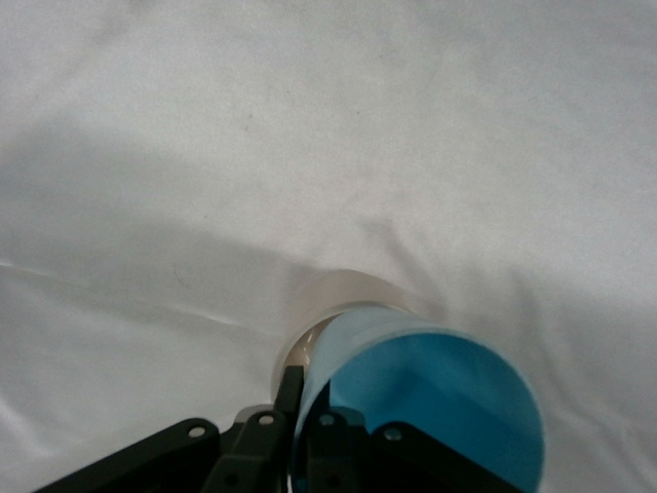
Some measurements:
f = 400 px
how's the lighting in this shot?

dim and soft, with faint shadows

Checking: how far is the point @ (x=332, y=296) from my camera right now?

270 millimetres

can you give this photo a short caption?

a black gripper holds the rim of a blue cup next to a pale cup on a white cloth.

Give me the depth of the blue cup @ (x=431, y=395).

185 millimetres

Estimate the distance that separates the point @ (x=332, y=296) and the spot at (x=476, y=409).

125 millimetres

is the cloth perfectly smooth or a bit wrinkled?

it's a bit wrinkled, with some visible creases.

